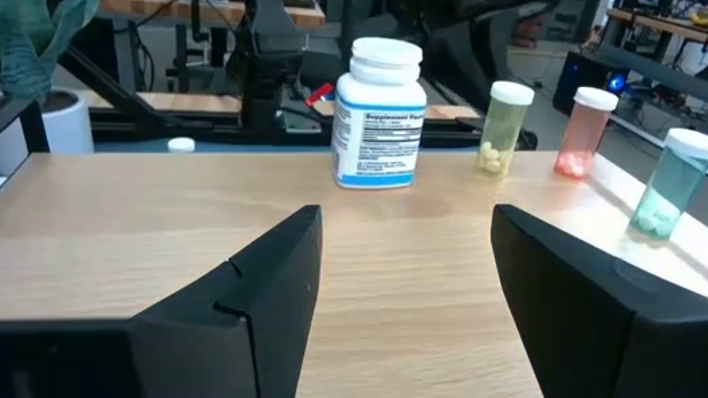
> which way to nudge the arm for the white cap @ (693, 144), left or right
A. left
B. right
B
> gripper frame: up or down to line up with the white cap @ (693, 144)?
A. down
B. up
A
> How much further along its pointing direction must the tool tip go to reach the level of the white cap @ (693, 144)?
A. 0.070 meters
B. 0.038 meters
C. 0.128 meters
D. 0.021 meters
C
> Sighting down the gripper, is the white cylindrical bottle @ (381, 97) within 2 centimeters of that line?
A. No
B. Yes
B
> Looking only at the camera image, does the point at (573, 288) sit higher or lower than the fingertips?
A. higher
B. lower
B
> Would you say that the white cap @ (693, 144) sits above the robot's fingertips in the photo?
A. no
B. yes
B
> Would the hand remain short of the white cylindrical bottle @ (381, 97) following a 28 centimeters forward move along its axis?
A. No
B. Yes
A
